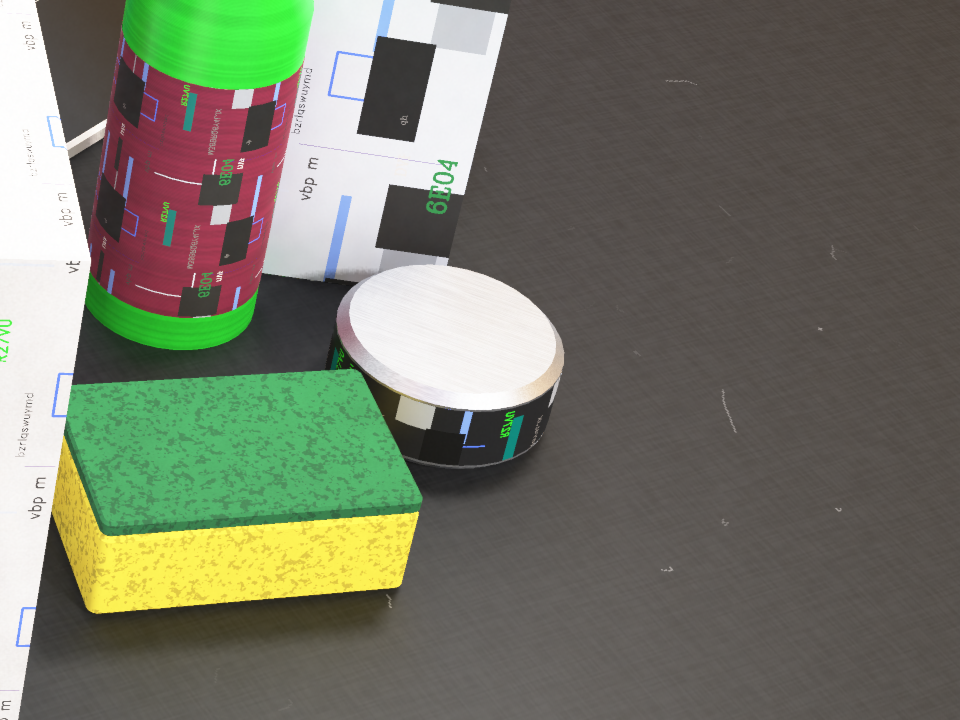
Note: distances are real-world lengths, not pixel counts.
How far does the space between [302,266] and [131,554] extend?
21.3 centimetres

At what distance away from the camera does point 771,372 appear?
1.21m

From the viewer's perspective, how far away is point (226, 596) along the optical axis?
3.405ft

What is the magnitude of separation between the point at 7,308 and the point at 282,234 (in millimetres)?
487

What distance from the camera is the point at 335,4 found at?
112.4cm

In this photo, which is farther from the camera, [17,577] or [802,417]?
[802,417]

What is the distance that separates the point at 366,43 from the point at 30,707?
0.949ft

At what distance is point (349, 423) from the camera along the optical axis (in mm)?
1066

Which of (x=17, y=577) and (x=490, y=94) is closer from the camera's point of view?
(x=17, y=577)

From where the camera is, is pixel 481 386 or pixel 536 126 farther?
pixel 536 126

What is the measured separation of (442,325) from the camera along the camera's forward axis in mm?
1133

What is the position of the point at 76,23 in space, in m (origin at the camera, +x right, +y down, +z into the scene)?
(-0.168, -0.140, 1.296)

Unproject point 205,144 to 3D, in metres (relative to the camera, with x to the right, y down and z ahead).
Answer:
(-0.097, -0.076, 1.092)

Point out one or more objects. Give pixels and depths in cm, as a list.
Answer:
- sponge (231, 490): 102.5 cm

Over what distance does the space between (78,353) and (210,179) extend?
0.09 meters

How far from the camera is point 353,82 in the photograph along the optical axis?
1145mm

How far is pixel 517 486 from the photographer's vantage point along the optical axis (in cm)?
112.4

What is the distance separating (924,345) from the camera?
1.25m
